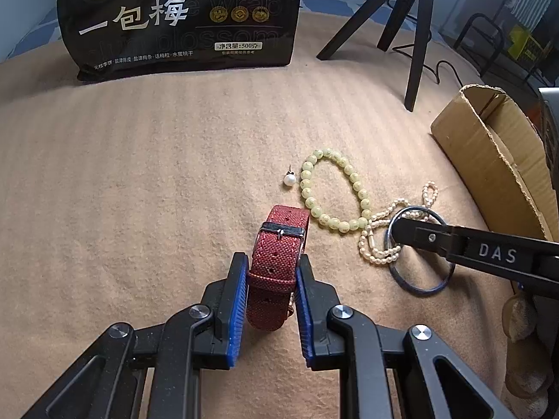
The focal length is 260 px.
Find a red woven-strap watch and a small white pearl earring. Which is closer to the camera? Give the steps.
Red woven-strap watch: at (280, 242), depth ≈ 10.9 cm
Small white pearl earring: at (289, 180), depth ≈ 18.2 cm
Compare the depths: 10.9 < 18.2
Closer to the camera: red woven-strap watch
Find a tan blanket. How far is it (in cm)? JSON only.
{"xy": [78, 209], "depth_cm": 15.1}
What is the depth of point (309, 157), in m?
0.20
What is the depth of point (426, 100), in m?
0.28
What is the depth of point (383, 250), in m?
0.17
